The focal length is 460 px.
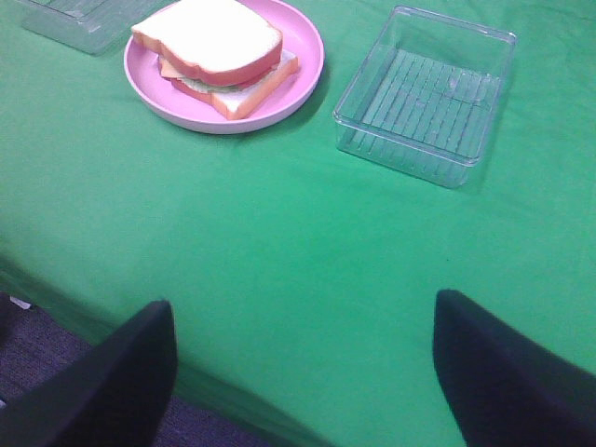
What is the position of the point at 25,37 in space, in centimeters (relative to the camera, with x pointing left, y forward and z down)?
(31.2, 54.0, -19.4)

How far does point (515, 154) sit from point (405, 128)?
10.8 cm

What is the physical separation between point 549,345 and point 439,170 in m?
0.164

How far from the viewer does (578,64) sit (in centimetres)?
53.4

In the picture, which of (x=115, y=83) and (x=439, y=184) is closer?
(x=439, y=184)

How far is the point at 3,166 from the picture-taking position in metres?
0.437

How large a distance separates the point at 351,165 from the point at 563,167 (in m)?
0.203

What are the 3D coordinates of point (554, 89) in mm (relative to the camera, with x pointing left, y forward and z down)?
(-280, 511, -127)

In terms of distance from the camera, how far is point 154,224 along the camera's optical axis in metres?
0.403

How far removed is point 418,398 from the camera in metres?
0.328

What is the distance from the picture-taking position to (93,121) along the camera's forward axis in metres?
0.469

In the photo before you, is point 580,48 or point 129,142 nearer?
point 129,142

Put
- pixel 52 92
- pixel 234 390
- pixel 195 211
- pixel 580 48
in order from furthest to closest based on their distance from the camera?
pixel 580 48, pixel 52 92, pixel 195 211, pixel 234 390

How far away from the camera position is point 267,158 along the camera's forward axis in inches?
17.58

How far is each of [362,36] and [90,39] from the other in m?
0.315

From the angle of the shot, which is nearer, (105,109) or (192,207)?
(192,207)

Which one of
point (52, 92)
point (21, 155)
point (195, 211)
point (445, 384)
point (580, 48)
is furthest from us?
point (580, 48)

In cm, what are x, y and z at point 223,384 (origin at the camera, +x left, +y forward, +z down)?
(5.4, 34.4, 13.1)

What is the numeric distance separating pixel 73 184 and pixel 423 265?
0.318 metres

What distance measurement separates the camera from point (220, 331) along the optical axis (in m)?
0.353

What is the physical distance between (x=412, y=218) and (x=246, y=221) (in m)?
0.147

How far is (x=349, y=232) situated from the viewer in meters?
0.403

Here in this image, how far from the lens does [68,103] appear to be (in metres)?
0.482
